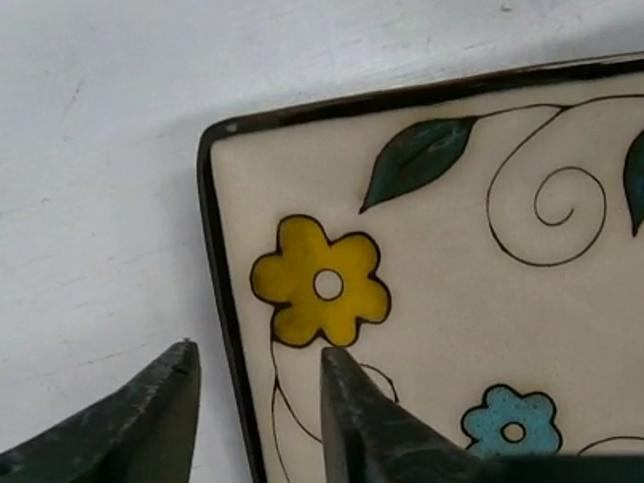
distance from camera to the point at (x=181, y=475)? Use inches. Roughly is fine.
5 inches
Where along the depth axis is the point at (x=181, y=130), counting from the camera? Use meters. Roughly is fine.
0.25 meters
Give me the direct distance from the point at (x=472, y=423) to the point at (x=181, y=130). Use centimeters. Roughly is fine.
16 centimeters
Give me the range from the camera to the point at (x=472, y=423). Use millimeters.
227 millimeters
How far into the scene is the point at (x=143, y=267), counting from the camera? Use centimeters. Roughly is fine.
25 centimeters
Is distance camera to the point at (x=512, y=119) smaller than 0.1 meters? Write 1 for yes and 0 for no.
0
